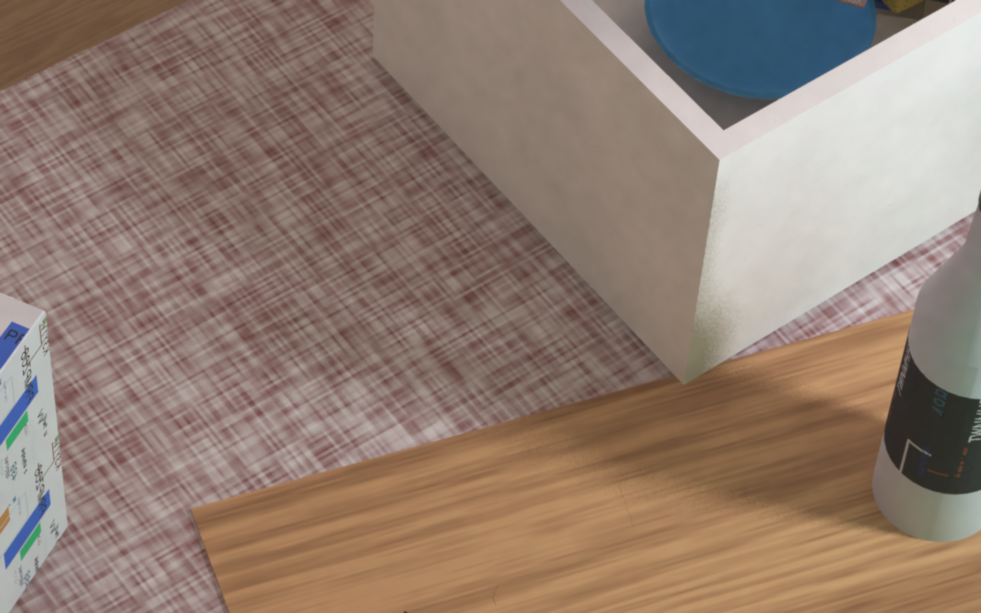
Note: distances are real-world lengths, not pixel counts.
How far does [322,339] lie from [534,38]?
183mm

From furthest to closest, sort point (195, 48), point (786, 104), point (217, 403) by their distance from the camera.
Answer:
point (195, 48)
point (217, 403)
point (786, 104)

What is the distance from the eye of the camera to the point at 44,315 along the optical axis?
1.373 m

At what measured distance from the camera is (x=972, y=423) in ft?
4.731

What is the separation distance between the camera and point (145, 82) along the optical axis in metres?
1.672

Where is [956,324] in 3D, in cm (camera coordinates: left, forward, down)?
(-20.3, 140.3, 0.8)

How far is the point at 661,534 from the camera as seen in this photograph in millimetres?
1514

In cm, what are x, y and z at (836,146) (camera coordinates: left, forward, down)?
(-16.1, 149.6, -7.4)

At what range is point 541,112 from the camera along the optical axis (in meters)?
1.557

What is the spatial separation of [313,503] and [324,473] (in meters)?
0.018

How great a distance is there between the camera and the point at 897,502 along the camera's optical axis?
59.42 inches

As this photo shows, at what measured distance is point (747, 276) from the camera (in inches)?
60.26

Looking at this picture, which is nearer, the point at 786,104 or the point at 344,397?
the point at 786,104

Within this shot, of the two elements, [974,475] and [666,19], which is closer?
[974,475]

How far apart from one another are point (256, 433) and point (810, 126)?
0.304m

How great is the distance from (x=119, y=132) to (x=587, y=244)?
10.01 inches

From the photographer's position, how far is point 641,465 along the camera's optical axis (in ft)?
5.044

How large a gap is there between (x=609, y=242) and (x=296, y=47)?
231 mm

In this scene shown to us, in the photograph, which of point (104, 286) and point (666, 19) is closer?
point (104, 286)

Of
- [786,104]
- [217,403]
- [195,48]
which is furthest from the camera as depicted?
[195,48]

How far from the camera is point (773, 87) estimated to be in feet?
5.498

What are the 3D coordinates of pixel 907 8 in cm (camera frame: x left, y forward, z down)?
(-22.3, 171.9, -15.9)

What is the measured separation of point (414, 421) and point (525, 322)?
0.082 metres
